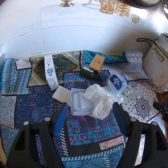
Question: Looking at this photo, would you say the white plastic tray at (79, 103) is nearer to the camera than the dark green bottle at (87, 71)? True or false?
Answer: true

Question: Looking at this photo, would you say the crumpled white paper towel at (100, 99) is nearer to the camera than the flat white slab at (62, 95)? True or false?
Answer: true

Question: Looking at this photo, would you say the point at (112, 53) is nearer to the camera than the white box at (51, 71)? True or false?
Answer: false

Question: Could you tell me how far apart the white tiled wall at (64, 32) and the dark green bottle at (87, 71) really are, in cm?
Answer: 17.9

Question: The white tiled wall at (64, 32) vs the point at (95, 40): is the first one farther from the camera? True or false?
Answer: false

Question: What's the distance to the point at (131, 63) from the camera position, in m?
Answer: 0.282

